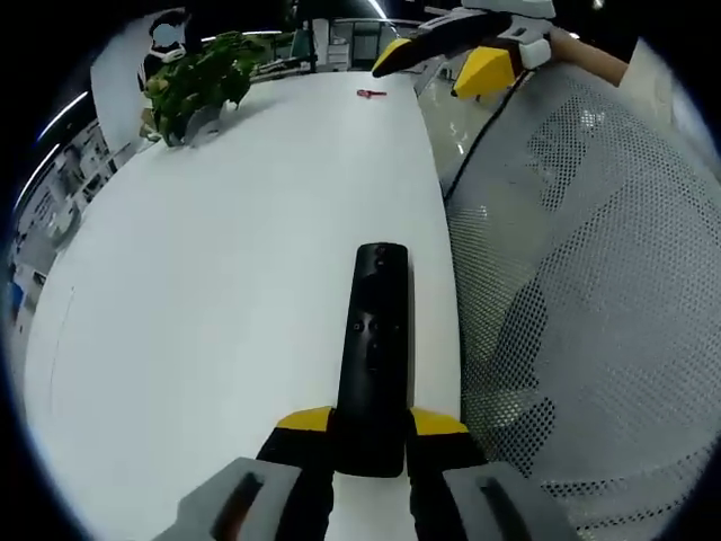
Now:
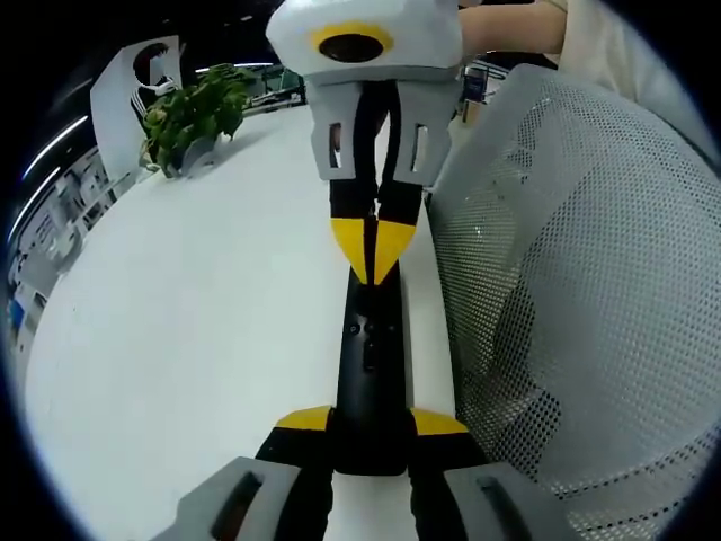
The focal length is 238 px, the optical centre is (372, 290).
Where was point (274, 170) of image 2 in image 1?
[281, 142]
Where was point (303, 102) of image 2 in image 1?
[313, 70]
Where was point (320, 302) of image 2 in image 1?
[327, 291]
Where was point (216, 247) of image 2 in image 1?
[218, 224]
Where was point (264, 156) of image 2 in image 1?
[271, 125]
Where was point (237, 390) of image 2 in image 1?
[240, 381]
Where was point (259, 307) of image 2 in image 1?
[263, 293]
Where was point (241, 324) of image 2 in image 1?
[244, 310]
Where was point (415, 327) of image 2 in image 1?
[423, 324]
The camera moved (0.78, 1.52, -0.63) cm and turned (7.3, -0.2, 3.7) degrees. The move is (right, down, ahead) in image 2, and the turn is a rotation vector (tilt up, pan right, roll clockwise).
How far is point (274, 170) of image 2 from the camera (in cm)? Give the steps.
Match in image 1: (281, 142)
Lens distortion: too large to triangulate
Estimated depth ≈ 34.5 cm
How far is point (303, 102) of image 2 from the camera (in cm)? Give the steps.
Match in image 1: (313, 70)
Lens distortion: too large to triangulate
Estimated depth ≈ 126.1 cm
